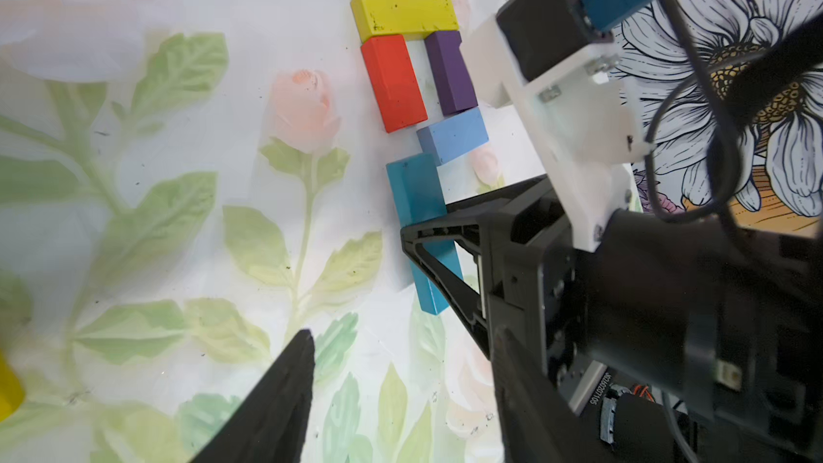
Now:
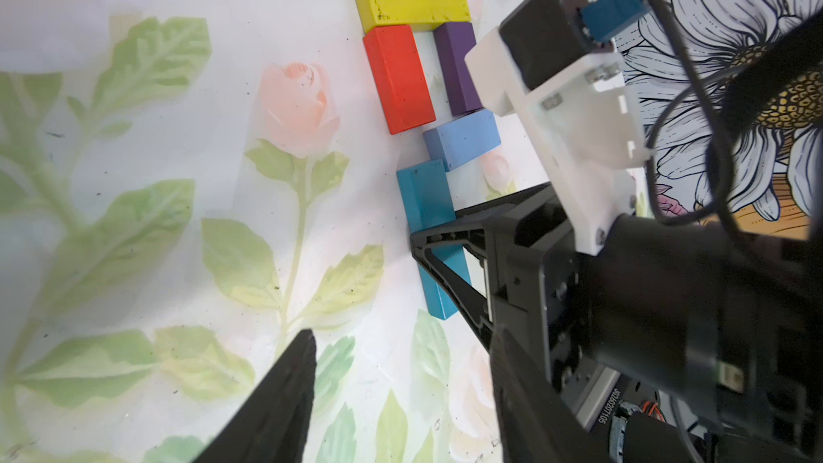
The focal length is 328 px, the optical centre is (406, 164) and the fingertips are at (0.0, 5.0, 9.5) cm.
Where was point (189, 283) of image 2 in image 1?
[213, 261]
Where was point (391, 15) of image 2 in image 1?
[385, 26]
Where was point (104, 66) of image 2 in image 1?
[141, 75]
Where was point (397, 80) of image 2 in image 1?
[391, 84]
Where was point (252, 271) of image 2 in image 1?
[267, 252]
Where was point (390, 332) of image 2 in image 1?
[390, 311]
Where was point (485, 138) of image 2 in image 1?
[473, 136]
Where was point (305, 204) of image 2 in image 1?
[312, 194]
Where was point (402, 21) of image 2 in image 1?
[395, 31]
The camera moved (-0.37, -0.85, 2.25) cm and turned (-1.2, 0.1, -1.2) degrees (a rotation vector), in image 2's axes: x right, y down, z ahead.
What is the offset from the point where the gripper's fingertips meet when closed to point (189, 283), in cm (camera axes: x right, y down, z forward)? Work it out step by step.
In image 1: (213, 261)
Lens distortion: small
Corrected for the turn = (213, 261) rotated by (1.2, -0.1, 1.2) degrees = (211, 250)
Parallax in y = 250 - 283 = -33 px
Pixels from centre = 250 - 164 = 86 px
Depth = (focal length * move down - pixels from centre * move ahead) / parallax = (328 * (-0.85) - 86 * 2.25) / (-33) = (-278.8 - 193.5) / (-33) = -472.3 / (-33) = 14.3 cm
Right of the camera: about -9.5 cm
Down from the camera: about 4.9 cm
From the fingertips = (right, down, depth) - fingertips = (-9.5, 4.9, 14.3) - (0.0, 5.0, 9.5) = (-9.5, -0.1, 4.8) cm
Between the fingers? no
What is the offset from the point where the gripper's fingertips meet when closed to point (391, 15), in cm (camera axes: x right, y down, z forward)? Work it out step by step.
In image 1: (385, 26)
Lens distortion: small
Corrected for the turn = (385, 26) rotated by (1.2, -0.1, 1.2) degrees = (387, 17)
Parallax in x = 387 - 391 = -4 px, too small to triangulate
Estimated depth: about 20.3 cm
Right of the camera: about -1.0 cm
Down from the camera: about -8.6 cm
From the fingertips = (right, down, depth) - fingertips = (-1.0, -8.6, 20.3) - (0.0, 5.0, 9.5) = (-1.0, -13.6, 10.8) cm
Between the fingers? no
